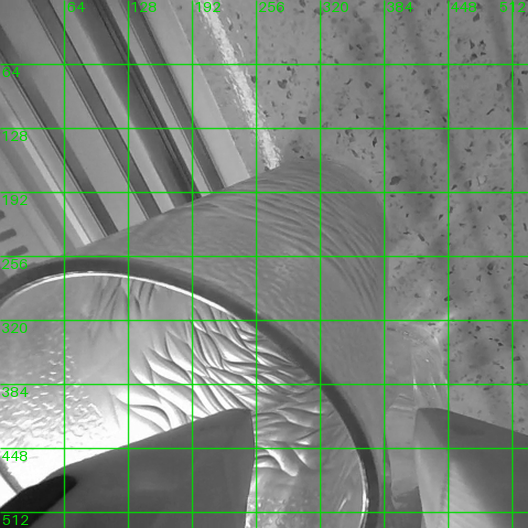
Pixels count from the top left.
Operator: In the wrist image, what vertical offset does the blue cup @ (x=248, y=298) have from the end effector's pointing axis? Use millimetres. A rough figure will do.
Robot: Up by 40 mm
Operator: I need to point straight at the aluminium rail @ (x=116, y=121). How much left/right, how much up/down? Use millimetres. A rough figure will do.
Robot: Left by 102 mm, up by 45 mm
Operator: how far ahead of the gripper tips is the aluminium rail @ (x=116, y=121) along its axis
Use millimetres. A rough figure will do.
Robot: 145 mm
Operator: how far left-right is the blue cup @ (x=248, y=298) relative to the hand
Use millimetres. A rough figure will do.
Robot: Left by 13 mm
